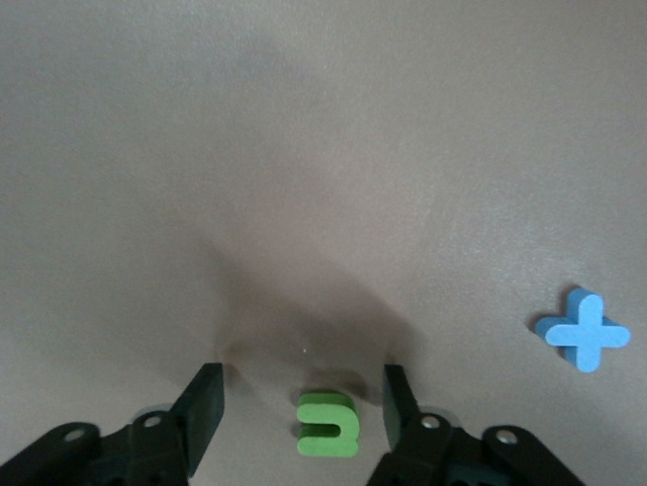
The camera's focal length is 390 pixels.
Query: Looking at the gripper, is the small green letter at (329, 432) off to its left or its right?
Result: right
